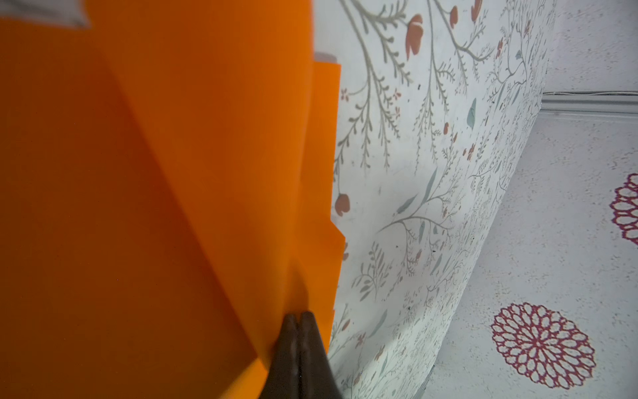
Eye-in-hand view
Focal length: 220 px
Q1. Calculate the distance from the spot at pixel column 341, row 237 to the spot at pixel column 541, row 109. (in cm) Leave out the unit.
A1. 74.8

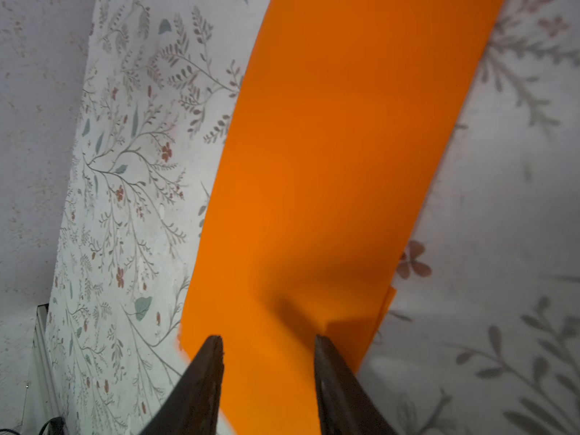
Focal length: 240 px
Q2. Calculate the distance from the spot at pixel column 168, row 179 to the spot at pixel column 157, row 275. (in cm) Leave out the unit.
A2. 6.9

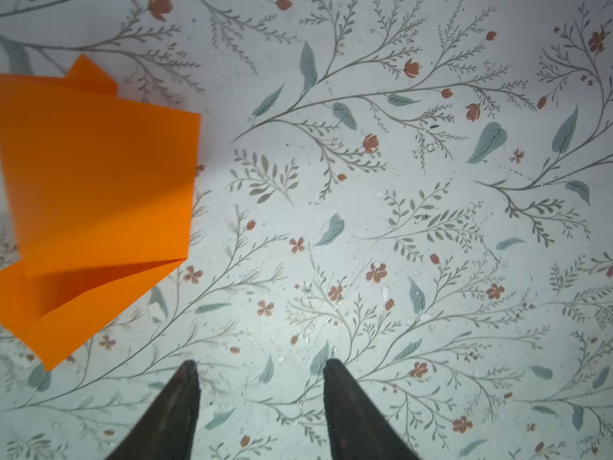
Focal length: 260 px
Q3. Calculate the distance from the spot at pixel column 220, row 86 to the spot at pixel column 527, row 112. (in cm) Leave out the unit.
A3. 22.6

